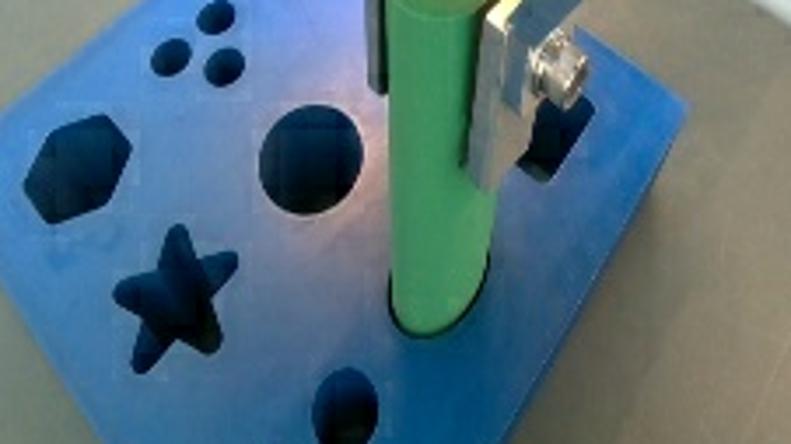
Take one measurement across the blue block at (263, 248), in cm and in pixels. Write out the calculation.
Physical span ≈ 23.1 cm
Edges: (30, 99), (519, 412)
Span in the image = √((519 − 30)² + (412 − 99)²) = 581 px
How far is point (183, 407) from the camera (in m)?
0.186
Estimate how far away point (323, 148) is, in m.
0.256
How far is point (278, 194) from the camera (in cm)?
25.2
